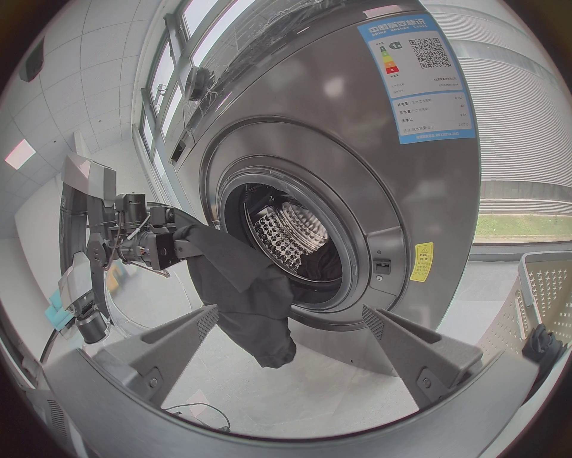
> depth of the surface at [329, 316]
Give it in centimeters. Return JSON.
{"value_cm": 29.6}
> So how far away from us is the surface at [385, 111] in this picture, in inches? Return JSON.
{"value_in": 3.6}
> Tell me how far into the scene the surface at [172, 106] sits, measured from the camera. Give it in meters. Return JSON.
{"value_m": 1.338}
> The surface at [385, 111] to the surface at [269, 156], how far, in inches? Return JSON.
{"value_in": 5.6}
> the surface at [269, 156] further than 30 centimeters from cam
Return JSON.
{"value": false}
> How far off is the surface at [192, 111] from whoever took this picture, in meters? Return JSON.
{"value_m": 0.201}
